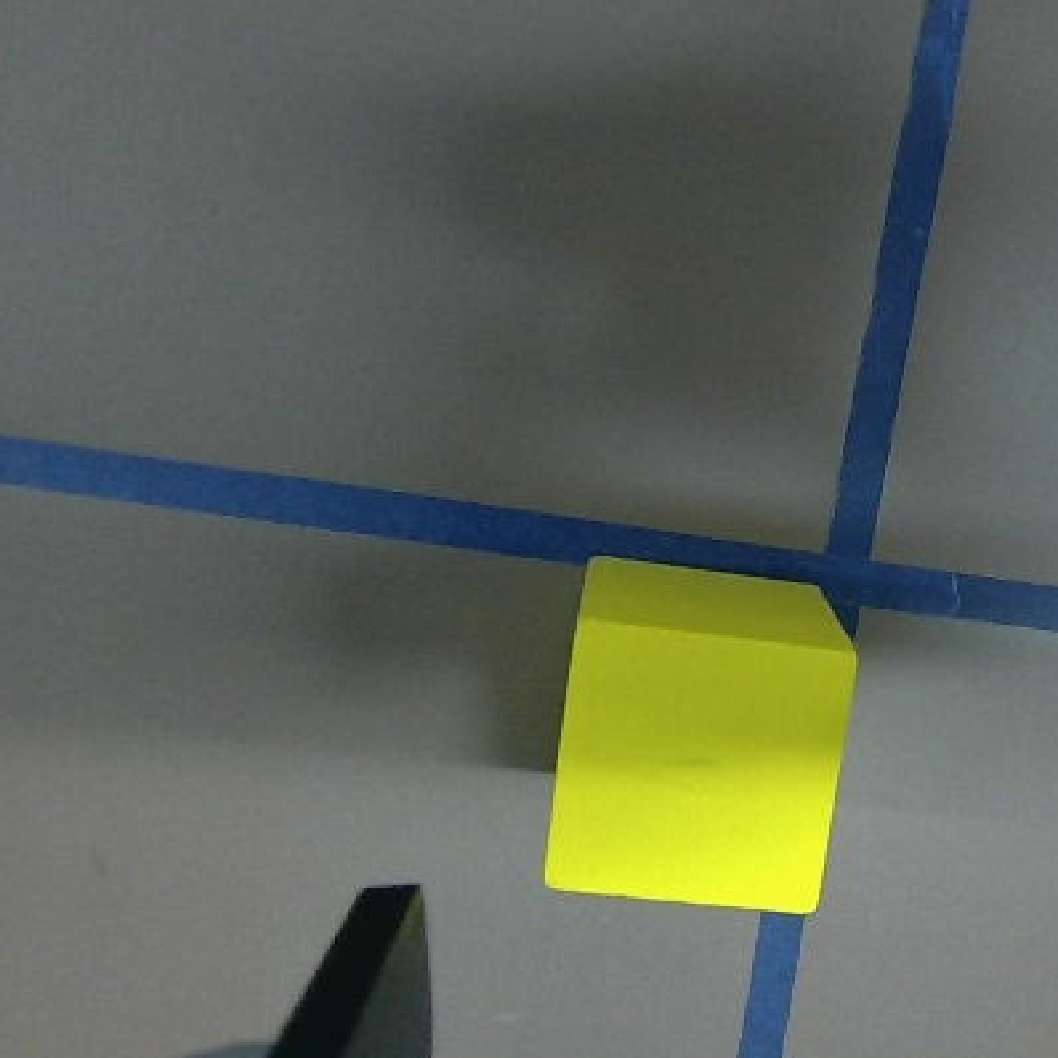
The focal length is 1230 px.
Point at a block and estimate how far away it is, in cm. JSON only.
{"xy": [711, 684], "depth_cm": 21.4}
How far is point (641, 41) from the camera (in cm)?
24.8
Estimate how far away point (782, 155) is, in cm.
25.3
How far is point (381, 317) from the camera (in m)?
0.253
